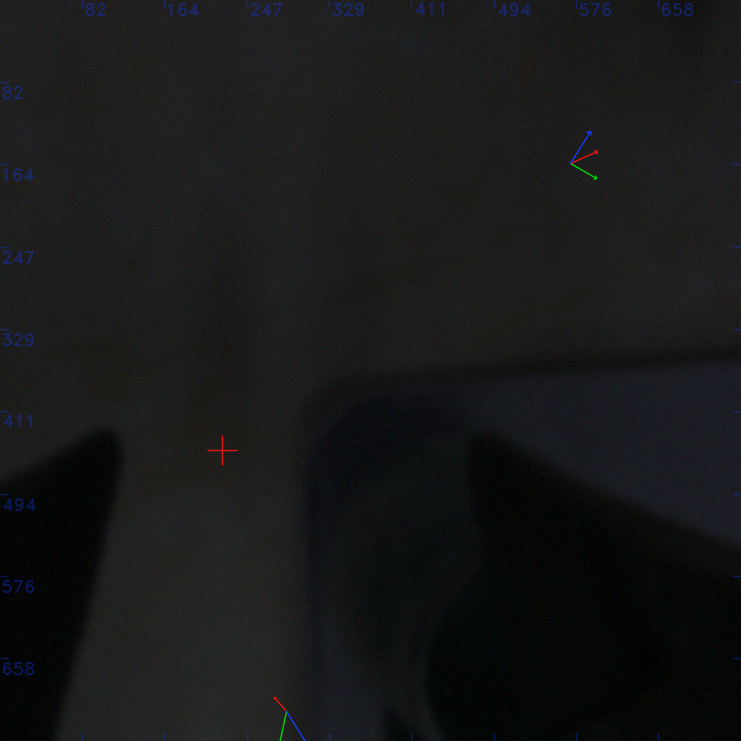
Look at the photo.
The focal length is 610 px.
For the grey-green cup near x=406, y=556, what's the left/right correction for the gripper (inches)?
Right: 1.2 inches
